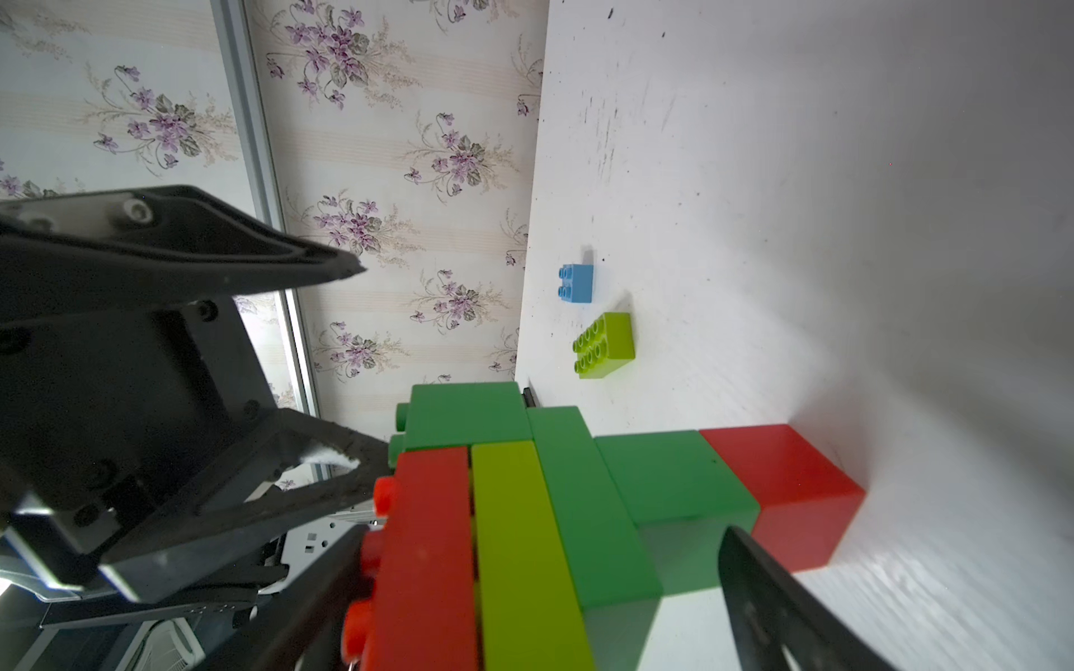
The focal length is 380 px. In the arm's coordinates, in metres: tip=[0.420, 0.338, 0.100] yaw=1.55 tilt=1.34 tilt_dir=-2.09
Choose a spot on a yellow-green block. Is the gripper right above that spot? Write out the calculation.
Yellow-green block: at (511, 523)
Spot straight below the gripper: (774, 516)
Offset right in the picture: about 0.009 m, ignoring height (the point only appears left of the landing spot because of the viewpoint)
Offset up in the picture: about 0.010 m
Picture right, in the arm's axes = (cos(yaw), sin(yaw)) = (cos(1.55), sin(1.55)) = (0.021, 1.000)
Picture up, in the arm's axes = (-sin(yaw), cos(yaw)) = (-1.000, 0.021)
Move = offset right * picture right + offset up * picture up = 0.009 * (0.021, 1.000) + 0.010 * (-1.000, 0.021) = (-0.010, 0.009) m
Target = tip + move = (0.420, 0.338) + (-0.010, 0.009) = (0.410, 0.347) m
Distance to move = sqrt((-0.010)^2 + 0.009^2) = 0.013 m
Lined up (within 0.02 m)? 0.013 < 0.02, so yes
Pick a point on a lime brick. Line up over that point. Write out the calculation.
Lime brick: at (607, 345)
Spot straight below the gripper: (774, 516)
Offset right in the picture: about -0.137 m
Offset up in the picture: about 0.047 m
Picture right, in the arm's axes = (cos(yaw), sin(yaw)) = (cos(1.55), sin(1.55)) = (0.021, 1.000)
Picture up, in the arm's axes = (-sin(yaw), cos(yaw)) = (-1.000, 0.021)
Move = offset right * picture right + offset up * picture up = -0.137 * (0.021, 1.000) + 0.047 * (-1.000, 0.021) = (-0.050, -0.136) m
Target = tip + move = (0.420, 0.338) + (-0.050, -0.136) = (0.370, 0.202) m
Distance to move = sqrt((-0.050)^2 + (-0.136)^2) = 0.145 m
Lined up to begin with (within 0.02 m)? 0.145 >= 0.02, so no
